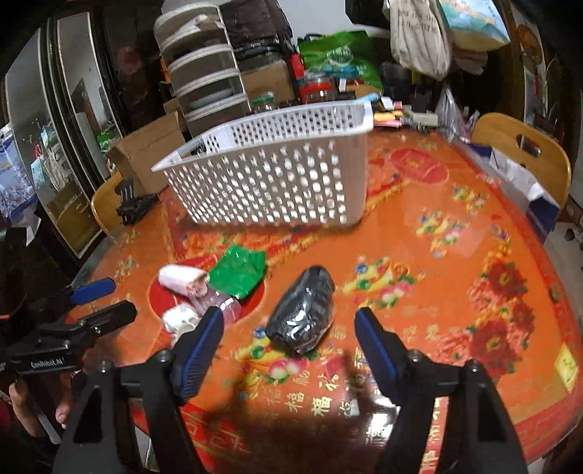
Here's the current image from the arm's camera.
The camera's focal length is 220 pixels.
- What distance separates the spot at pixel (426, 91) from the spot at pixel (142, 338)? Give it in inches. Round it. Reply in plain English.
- My estimate is 48 inches.
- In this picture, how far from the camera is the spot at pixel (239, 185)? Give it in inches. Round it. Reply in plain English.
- Maybe 10 inches.
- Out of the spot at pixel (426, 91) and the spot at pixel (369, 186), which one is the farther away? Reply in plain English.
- The spot at pixel (426, 91), by depth.
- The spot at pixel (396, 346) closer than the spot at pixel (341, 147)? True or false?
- true
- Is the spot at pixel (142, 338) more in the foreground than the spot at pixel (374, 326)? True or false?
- false
